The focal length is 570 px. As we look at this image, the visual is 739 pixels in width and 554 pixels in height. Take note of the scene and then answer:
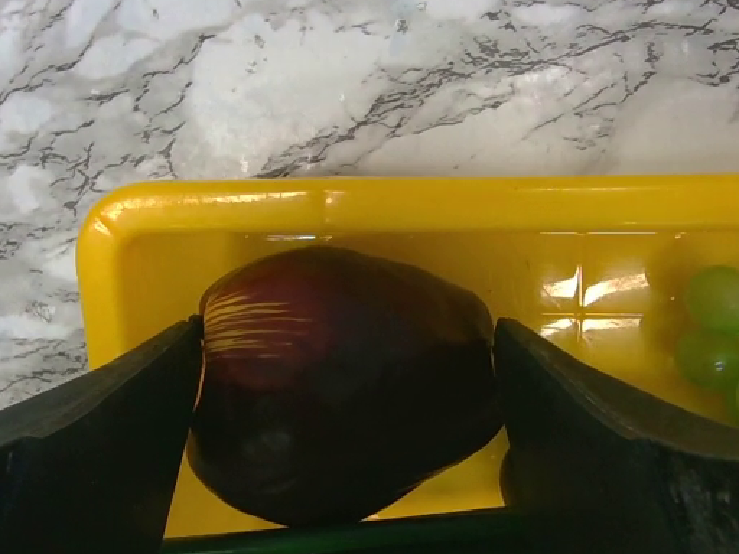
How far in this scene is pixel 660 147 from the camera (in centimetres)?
17.0

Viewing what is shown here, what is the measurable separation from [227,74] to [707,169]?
0.504 feet

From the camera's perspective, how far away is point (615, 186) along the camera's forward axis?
11.6cm

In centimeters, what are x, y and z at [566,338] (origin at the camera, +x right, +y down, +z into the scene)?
(6.4, 2.0, 18.4)

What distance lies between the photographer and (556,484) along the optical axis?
0.098 m

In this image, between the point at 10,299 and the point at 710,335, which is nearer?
the point at 710,335

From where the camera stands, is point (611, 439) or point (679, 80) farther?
point (679, 80)

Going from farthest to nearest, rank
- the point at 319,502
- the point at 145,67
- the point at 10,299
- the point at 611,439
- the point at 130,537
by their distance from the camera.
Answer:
the point at 10,299, the point at 145,67, the point at 319,502, the point at 130,537, the point at 611,439

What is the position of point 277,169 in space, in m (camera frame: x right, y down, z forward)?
(-0.030, -0.036, 0.187)

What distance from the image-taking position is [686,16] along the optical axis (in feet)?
0.530

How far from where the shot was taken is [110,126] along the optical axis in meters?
0.191

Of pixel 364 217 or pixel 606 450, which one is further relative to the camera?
pixel 364 217

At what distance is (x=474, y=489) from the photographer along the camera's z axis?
20.0cm

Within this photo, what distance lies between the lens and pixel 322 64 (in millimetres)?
178

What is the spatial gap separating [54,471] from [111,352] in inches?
2.55

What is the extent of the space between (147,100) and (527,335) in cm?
14.4

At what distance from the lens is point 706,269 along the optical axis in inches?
6.22

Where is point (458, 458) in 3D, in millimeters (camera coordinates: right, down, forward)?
(21, 43, 137)

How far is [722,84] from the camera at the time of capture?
0.539 ft

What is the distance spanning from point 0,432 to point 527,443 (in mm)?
92

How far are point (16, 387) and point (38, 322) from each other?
2.9 cm

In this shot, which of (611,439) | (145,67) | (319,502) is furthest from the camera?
(145,67)
